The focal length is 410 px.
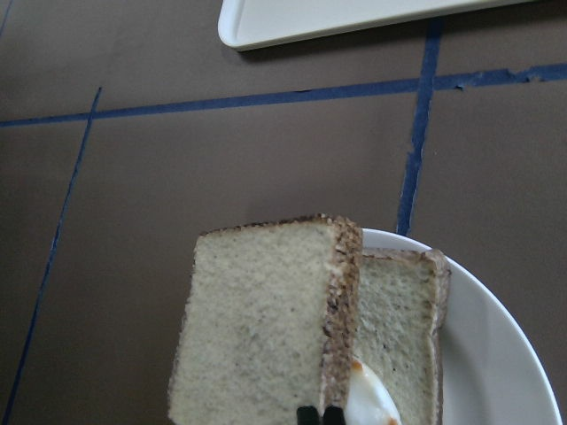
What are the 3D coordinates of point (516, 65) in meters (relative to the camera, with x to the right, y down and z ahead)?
(0.136, -0.086, 0.241)

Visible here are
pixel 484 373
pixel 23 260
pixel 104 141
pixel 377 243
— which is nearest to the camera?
pixel 484 373

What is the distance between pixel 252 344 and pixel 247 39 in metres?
0.30

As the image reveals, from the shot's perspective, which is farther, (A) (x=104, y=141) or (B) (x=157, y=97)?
(A) (x=104, y=141)

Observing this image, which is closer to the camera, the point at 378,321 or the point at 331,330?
the point at 331,330

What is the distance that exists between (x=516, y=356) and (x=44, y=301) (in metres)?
0.46

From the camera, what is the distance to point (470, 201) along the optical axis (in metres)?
0.23

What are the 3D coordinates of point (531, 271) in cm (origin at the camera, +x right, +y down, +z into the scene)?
(12.6, 3.1, 21.0)

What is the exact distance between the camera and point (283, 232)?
15.7cm

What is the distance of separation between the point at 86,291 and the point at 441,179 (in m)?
0.35

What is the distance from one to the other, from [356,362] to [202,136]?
25.1cm

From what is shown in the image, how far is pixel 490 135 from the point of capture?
0.24 meters

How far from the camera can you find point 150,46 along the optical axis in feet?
1.53

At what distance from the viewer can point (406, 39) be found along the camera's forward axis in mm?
285

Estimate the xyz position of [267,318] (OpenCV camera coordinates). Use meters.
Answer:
(-0.006, 0.039, 0.151)

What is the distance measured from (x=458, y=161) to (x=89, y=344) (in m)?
0.36

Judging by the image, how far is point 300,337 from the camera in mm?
143

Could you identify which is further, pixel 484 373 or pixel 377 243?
pixel 377 243

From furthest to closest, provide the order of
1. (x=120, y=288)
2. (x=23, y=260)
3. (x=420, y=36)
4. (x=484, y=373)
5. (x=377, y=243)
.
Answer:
(x=23, y=260) > (x=120, y=288) > (x=420, y=36) > (x=377, y=243) > (x=484, y=373)

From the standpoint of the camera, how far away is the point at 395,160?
0.876 feet

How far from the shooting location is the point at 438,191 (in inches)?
9.70

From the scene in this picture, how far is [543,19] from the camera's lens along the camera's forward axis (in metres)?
0.24

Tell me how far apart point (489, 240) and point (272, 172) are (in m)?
0.16
